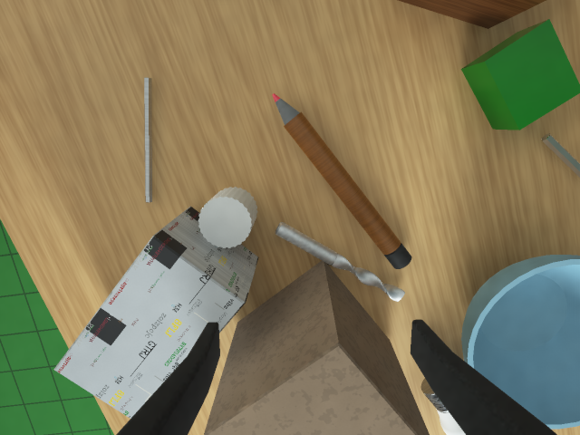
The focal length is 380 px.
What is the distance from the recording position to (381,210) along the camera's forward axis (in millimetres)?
227

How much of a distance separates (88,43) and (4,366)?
22.4 centimetres

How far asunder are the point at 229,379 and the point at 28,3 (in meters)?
0.225

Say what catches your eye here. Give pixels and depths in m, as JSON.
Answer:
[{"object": "box", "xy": [313, 369], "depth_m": 0.148}, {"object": "cap", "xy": [228, 217], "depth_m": 0.199}, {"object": "bowl", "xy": [530, 336], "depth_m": 0.241}, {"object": "marker", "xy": [343, 184], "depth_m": 0.211}, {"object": "block", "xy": [522, 78], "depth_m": 0.182}]

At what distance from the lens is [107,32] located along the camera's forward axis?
20.6 centimetres

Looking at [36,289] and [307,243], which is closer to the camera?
[307,243]

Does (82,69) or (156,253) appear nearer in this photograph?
(156,253)

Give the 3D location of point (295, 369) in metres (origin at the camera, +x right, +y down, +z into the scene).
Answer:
(0.002, 0.061, 0.151)

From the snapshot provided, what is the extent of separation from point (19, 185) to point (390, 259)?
8.97 inches

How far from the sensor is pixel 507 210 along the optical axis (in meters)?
0.225

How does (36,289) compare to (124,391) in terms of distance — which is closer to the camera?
(124,391)

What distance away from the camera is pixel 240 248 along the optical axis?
226mm

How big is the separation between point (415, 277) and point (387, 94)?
4.44 inches

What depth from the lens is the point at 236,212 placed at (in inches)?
7.78

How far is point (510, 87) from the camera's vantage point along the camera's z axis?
0.183 m

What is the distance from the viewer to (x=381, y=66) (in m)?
0.207

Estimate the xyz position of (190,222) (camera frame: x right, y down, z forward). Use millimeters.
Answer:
(-55, 3, 208)

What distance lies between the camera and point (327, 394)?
0.496 ft
